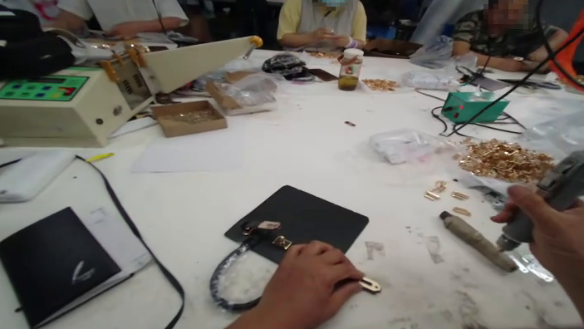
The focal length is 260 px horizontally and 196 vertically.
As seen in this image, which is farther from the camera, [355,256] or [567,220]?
[355,256]

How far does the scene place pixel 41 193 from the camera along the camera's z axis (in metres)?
0.555

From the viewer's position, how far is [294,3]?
1.367 meters

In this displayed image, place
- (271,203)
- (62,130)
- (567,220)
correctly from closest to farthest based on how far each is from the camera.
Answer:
(567,220) → (271,203) → (62,130)

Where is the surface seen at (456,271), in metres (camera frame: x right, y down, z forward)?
(0.250, 0.217, 0.374)

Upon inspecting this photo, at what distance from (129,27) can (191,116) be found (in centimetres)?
103.2

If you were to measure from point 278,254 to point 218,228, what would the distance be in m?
0.114

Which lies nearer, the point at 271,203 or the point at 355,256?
the point at 355,256

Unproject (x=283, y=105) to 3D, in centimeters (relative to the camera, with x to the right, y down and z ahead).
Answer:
(-2.4, -25.0, 83.2)

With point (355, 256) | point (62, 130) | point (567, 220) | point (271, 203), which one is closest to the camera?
point (567, 220)

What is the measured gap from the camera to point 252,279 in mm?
387

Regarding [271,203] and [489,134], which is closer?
[271,203]

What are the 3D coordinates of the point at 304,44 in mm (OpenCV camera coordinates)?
(79, -909, 1465)

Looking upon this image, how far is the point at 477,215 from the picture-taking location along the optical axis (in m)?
0.457

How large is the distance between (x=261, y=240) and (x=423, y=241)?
0.876 ft

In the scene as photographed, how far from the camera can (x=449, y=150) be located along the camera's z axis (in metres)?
0.614

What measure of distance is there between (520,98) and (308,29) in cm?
114.8

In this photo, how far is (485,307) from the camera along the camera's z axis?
331 millimetres

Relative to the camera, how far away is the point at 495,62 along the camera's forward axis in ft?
4.500

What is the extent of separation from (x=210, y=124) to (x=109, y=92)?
9.06 inches

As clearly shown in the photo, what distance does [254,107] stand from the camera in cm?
76.1

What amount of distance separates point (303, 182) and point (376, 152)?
208 mm

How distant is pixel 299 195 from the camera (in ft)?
1.666
